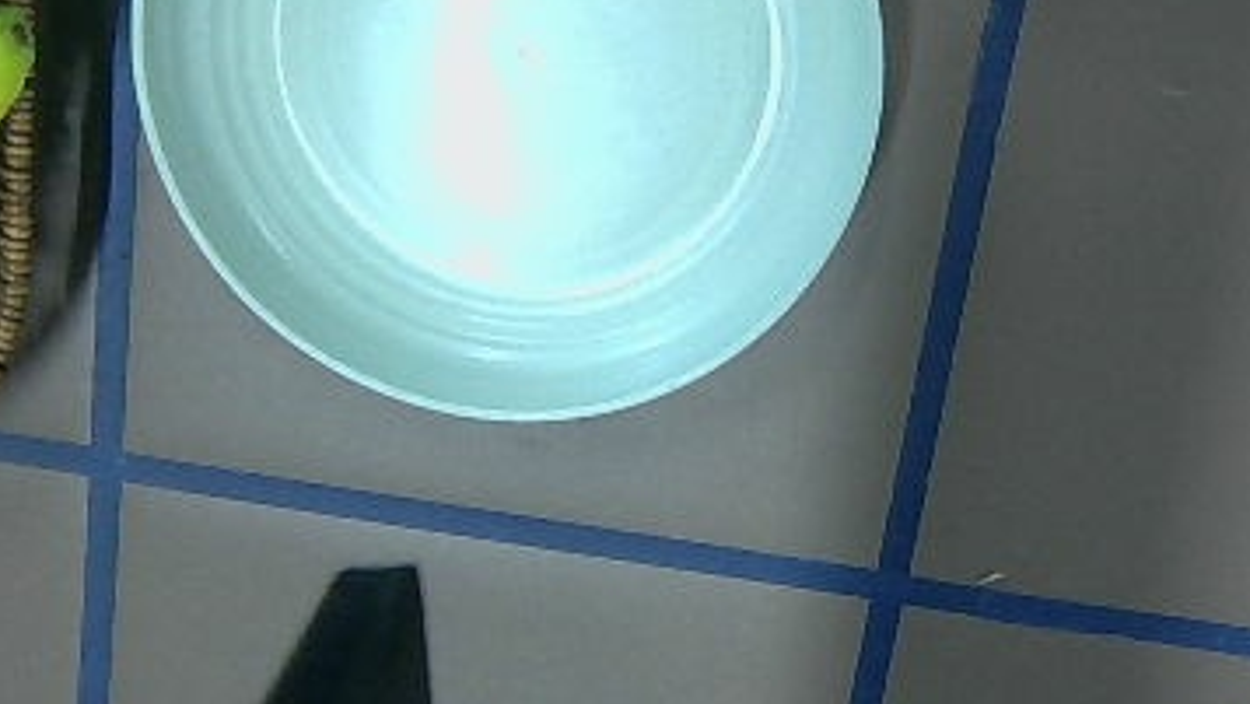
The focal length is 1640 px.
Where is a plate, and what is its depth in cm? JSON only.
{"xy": [509, 43], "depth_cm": 44.6}
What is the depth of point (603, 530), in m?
0.49
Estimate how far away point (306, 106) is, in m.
0.45
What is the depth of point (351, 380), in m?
0.48
